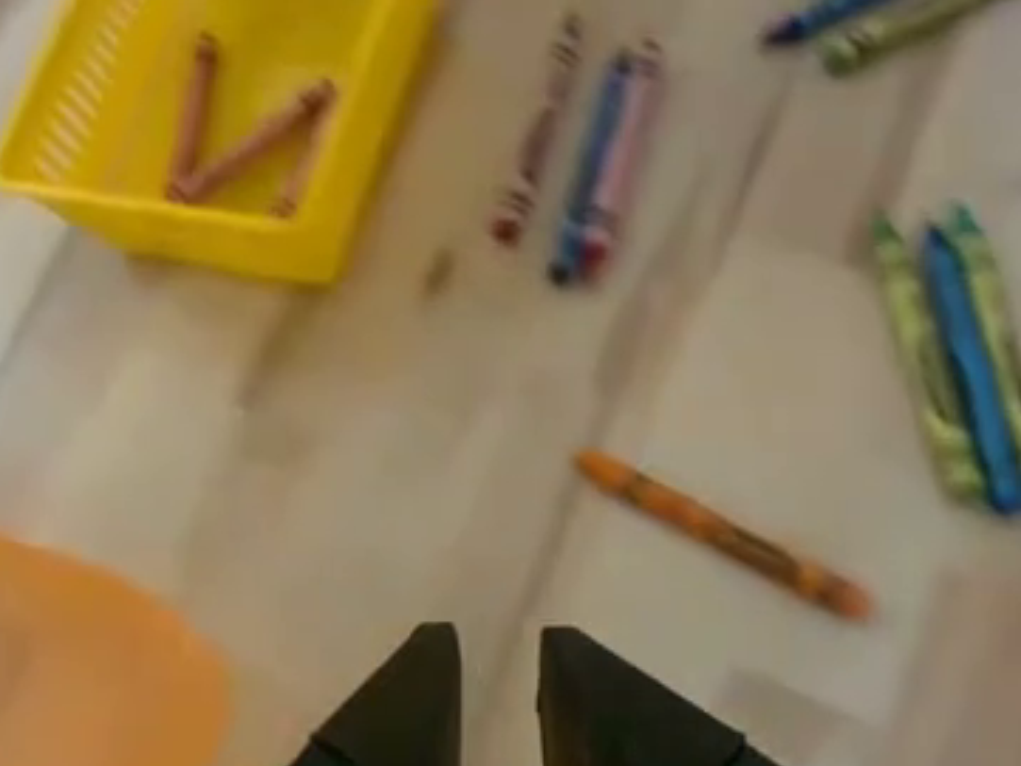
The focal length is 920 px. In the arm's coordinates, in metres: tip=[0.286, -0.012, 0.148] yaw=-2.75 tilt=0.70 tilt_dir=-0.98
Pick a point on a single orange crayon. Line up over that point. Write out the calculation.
Single orange crayon: pixel (722, 535)
Where the gripper would land: (551, 758)
Error right in the image ≈ 0.052 m
Error up in the image ≈ 0.061 m
Image right, in the arm's axes = (cos(yaw), sin(yaw)) = (cos(-2.75), sin(-2.75)) = (-0.924, -0.382)
Image up, in the arm's axes = (-sin(yaw), cos(yaw)) = (0.382, -0.924)
Move = error right × image right + error up × image up = 0.052 × (-0.924, -0.382) + 0.061 × (0.382, -0.924) = (-0.025, -0.076) m
Target = tip + move = (0.286, -0.012) + (-0.025, -0.076) = (0.261, -0.088) m
Length of the move = √((-0.025)² + (-0.076)²) = 0.080 m
Lined up to begin with (within 0.02 m)? 0.080 ≥ 0.02, so no
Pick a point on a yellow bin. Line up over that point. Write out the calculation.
Yellow bin: pixel (222, 114)
Where the gripper would land: (551, 758)
Error right in the image ≈ -0.110 m
Error up in the image ≈ 0.235 m
Image right, in the arm's axes = (cos(yaw), sin(yaw)) = (cos(-2.75), sin(-2.75)) = (-0.924, -0.382)
Image up, in the arm's axes = (-sin(yaw), cos(yaw)) = (0.382, -0.924)
Move = error right × image right + error up × image up = -0.110 × (-0.924, -0.382) + 0.235 × (0.382, -0.924) = (0.191, -0.175) m
Target = tip + move = (0.286, -0.012) + (0.191, -0.175) = (0.477, -0.187) m
Length of the move = √(0.191² + (-0.175)²) = 0.259 m
Lined up to begin with (within 0.02 m)? 0.259 ≥ 0.02, so no
